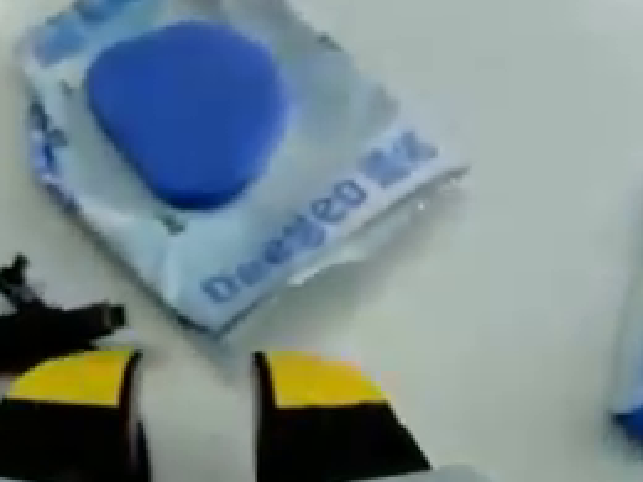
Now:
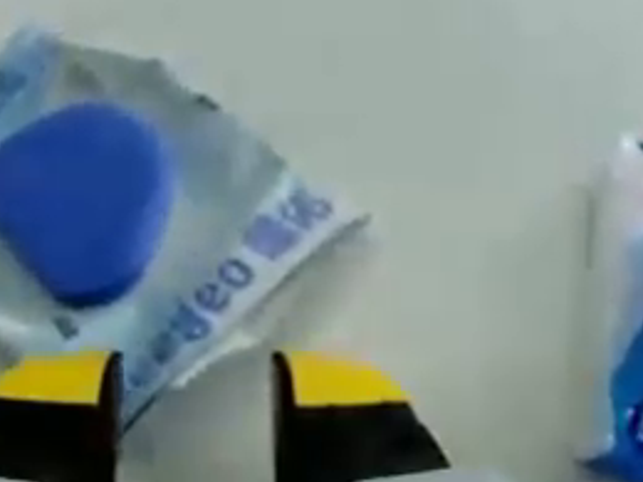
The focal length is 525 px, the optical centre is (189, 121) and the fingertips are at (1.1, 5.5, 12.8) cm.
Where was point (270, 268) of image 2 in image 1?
[381, 194]
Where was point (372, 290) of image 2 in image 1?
[461, 232]
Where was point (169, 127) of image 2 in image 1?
[289, 56]
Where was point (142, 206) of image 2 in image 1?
[256, 124]
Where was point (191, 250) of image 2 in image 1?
[305, 169]
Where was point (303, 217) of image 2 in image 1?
[412, 157]
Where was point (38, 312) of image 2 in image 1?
[141, 207]
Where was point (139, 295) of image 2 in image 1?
[250, 204]
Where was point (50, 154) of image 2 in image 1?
[163, 65]
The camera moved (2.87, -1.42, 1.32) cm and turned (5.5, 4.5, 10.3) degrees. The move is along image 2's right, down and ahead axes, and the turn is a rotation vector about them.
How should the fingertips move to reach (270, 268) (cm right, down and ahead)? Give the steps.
In image 1: (381, 194)
Lens distortion: too large to triangulate
Depth ≈ 13.9 cm
Right of the camera = (x - centre x) · depth / focal length = (270 - 189) · 13.9 / 525 = 2.1 cm
Down from the camera = (y - centre y) · depth / focal length = (268 - 121) · 13.9 / 525 = 3.9 cm
Offset = (right, down, depth) - fingertips = (2.1, 3.9, 13.9) - (1.1, 5.5, 12.8) = (1.0, -1.6, 1.1) cm
Between the fingers? maybe
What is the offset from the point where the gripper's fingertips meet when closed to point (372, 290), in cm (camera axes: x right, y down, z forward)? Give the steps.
In image 1: (461, 232)
Lens distortion: too large to triangulate
Depth ≈ 14.0 cm
Right of the camera ≈ 5.3 cm
Down from the camera ≈ 4.9 cm
Offset = (right, down, depth) - fingertips = (5.3, 4.9, 14.0) - (1.1, 5.5, 12.8) = (4.2, -0.6, 1.2) cm
Between the fingers? maybe
